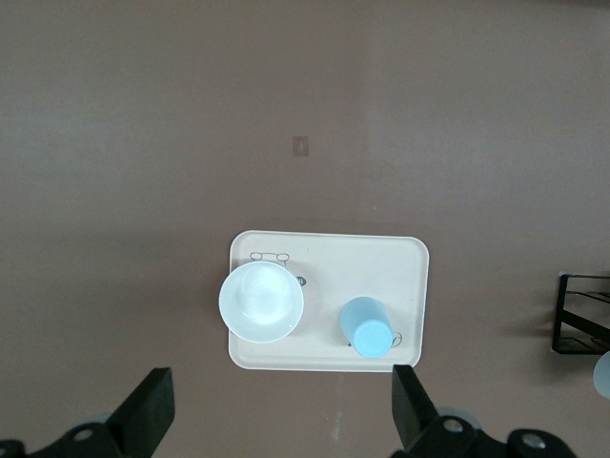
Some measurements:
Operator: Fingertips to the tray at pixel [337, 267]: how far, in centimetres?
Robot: About 41.5cm.
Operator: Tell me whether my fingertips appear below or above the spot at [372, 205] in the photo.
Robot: The fingertips appear below the spot at [372, 205] in the photo.
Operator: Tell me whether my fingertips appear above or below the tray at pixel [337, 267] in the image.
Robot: In the image, the fingertips are below the tray at pixel [337, 267].
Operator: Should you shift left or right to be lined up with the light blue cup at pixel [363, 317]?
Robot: Easy: right.
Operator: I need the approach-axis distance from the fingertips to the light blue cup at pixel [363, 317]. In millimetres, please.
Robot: Roughly 346mm.
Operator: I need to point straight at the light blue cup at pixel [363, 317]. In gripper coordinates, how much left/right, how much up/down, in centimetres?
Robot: Move the gripper 8.7cm right and 8.6cm down.
